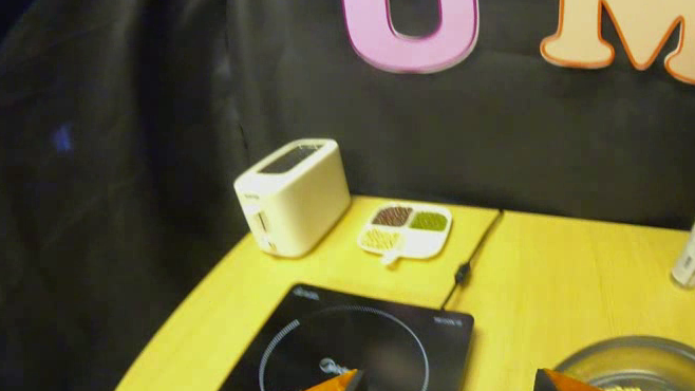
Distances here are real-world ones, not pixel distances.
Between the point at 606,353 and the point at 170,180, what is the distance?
830mm

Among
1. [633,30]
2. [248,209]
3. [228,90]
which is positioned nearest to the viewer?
[633,30]

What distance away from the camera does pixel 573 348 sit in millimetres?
293

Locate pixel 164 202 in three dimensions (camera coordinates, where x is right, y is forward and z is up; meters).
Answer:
(-0.416, 0.675, -0.004)

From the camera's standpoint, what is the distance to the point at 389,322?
350 mm

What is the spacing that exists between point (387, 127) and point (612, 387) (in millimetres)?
565

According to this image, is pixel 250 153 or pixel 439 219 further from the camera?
pixel 250 153

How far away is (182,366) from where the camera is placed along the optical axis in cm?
39.1

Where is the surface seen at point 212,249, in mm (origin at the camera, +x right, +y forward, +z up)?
(-348, 799, -141)

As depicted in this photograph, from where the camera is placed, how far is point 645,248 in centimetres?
39.3

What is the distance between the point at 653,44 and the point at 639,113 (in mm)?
134

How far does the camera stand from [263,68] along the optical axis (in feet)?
2.228

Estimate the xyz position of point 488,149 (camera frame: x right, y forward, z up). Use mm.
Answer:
(230, 524, 92)

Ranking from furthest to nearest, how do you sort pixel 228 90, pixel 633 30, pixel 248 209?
1. pixel 228 90
2. pixel 248 209
3. pixel 633 30

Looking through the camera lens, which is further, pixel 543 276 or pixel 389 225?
pixel 389 225

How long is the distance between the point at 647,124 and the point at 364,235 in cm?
52.0

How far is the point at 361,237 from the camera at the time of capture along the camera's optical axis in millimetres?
570

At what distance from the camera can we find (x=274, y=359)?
0.333 meters

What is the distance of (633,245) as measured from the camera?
0.409 m

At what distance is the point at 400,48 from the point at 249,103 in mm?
386

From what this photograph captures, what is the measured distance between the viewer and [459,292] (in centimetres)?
42.7

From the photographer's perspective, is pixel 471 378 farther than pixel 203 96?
No

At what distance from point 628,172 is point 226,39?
0.888 m
